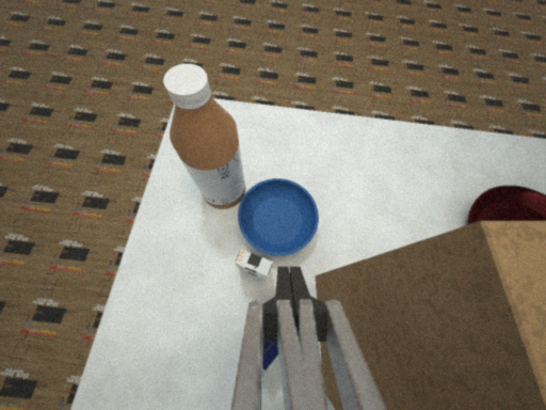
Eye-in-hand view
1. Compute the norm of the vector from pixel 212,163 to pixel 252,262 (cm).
11
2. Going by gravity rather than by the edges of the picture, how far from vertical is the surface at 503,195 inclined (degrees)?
64
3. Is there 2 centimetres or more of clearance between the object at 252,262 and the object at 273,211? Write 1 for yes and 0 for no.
0
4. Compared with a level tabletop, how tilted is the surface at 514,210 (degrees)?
0
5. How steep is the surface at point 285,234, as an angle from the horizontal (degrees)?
0
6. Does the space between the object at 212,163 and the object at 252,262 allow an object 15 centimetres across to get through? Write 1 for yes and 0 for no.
0
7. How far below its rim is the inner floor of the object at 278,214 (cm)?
2
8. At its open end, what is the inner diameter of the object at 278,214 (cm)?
10
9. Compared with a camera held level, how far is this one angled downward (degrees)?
69
